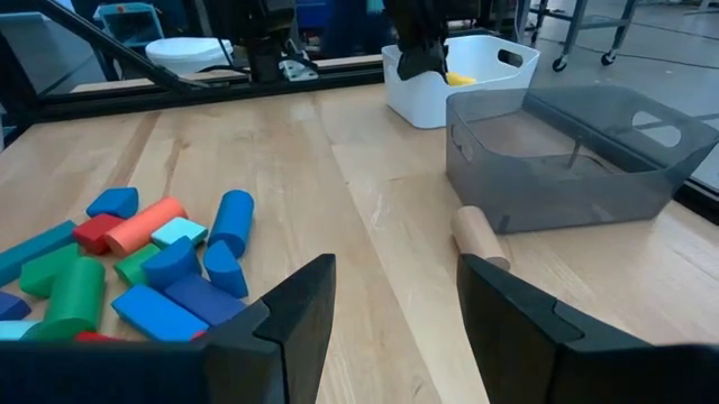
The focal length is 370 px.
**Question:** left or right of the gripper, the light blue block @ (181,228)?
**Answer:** left

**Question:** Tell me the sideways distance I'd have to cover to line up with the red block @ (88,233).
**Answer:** left: 0.243 metres

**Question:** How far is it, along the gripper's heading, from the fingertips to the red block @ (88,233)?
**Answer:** 0.181 metres

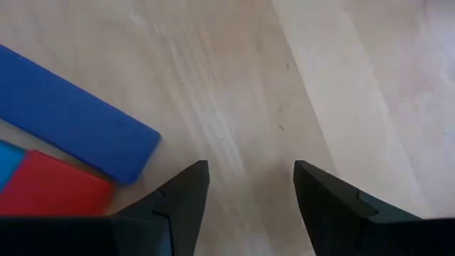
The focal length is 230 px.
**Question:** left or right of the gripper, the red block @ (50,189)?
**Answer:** left

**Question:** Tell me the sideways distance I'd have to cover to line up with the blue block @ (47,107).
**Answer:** left: 0.083 metres

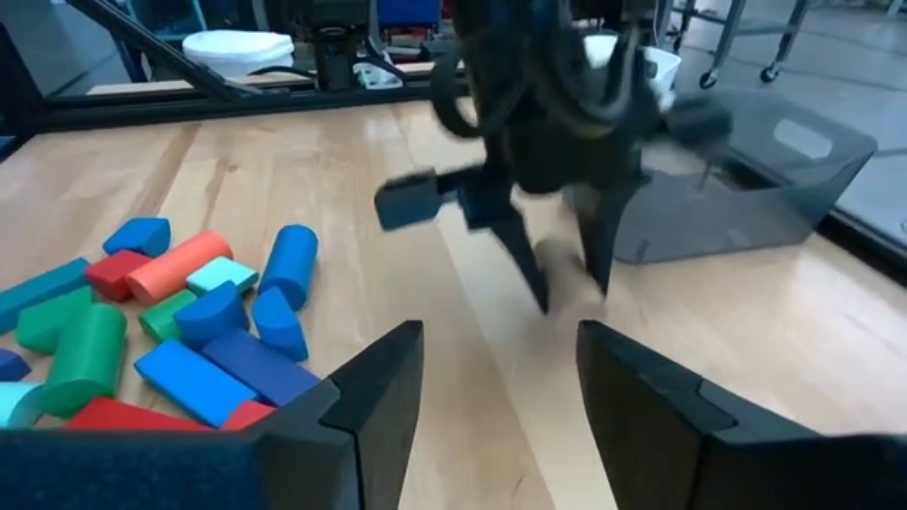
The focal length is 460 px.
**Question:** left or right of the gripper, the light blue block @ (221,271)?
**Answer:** left

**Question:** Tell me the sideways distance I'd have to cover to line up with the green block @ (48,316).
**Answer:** left: 0.255 metres

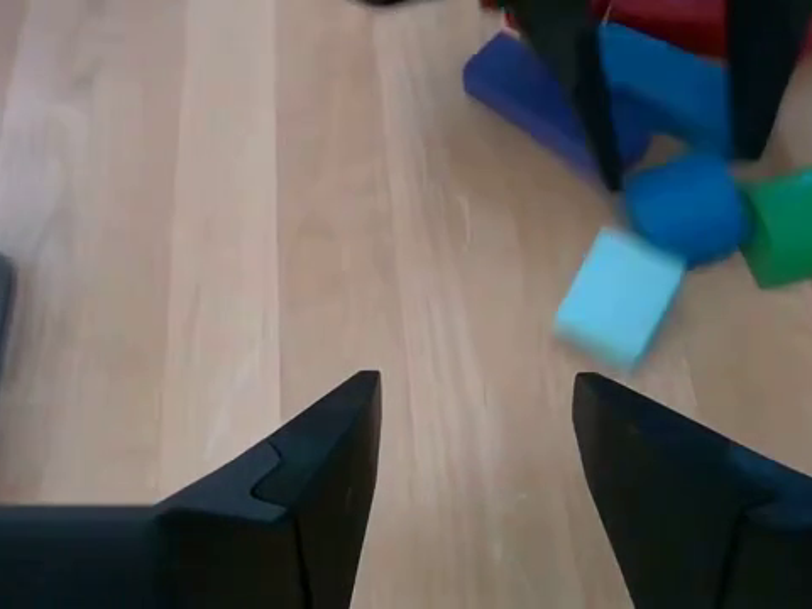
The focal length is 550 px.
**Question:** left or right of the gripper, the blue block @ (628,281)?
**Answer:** right

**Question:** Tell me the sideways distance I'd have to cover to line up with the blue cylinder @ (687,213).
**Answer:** right: 0.073 metres

